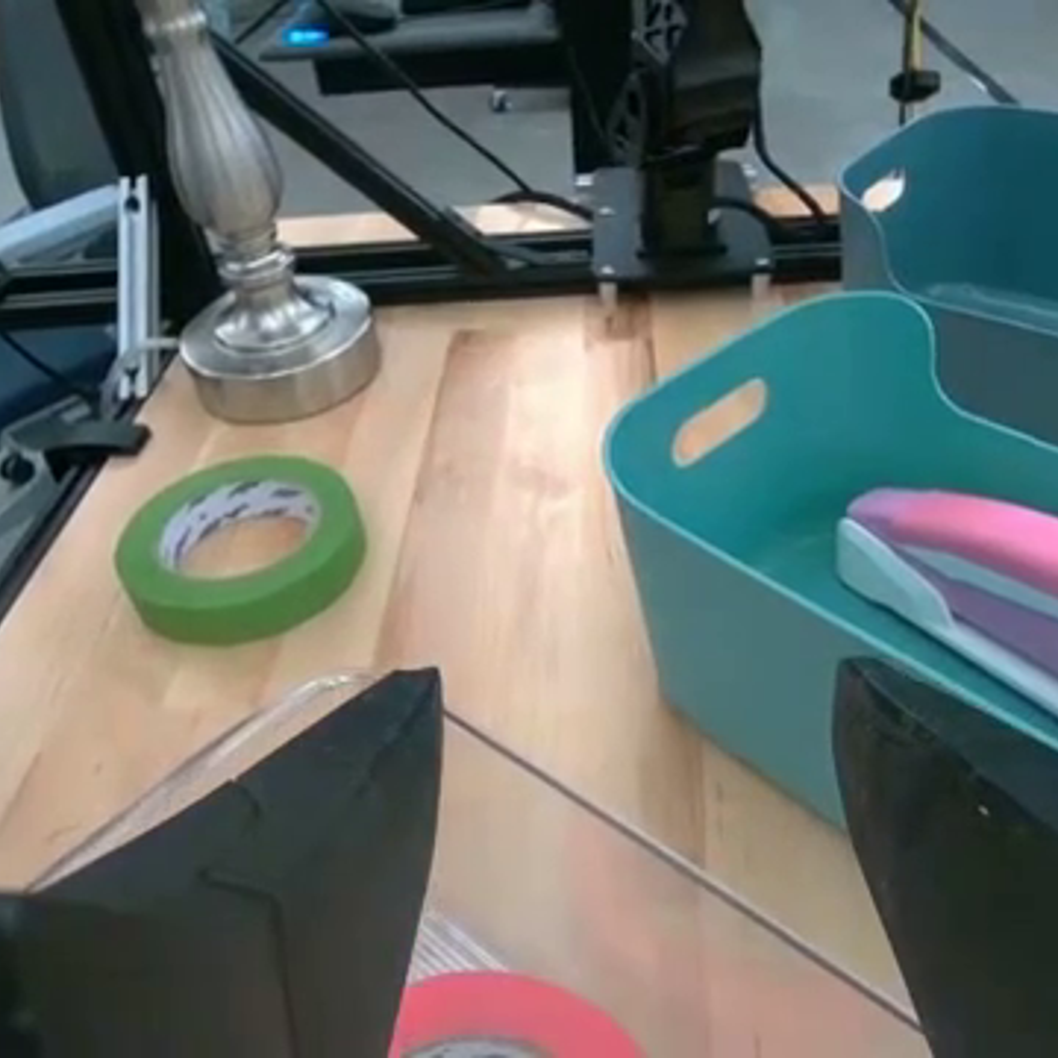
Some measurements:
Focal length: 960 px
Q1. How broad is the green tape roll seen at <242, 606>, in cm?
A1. roughly 11.4 cm

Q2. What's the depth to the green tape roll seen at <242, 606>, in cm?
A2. roughly 43.8 cm

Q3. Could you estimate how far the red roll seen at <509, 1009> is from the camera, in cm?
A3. roughly 28.1 cm

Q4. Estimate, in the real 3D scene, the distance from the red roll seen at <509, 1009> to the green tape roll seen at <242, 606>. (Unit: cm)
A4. roughly 23.1 cm

